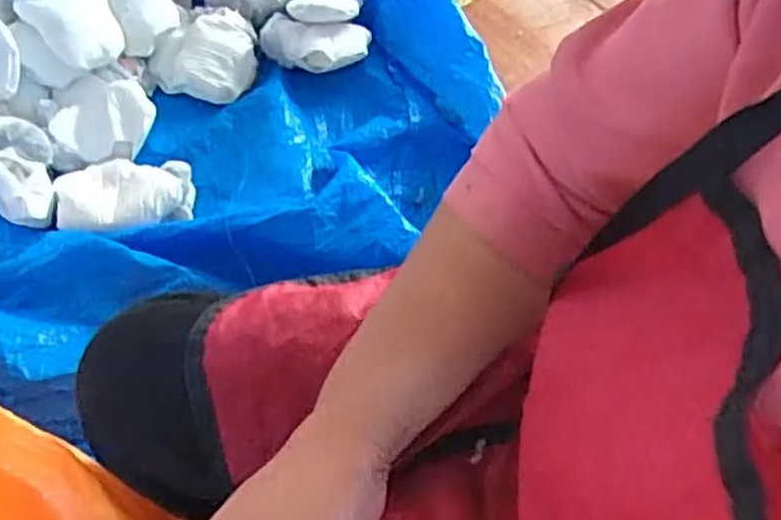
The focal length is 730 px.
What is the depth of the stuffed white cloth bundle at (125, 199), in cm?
102.5
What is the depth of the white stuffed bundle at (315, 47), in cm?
121.3
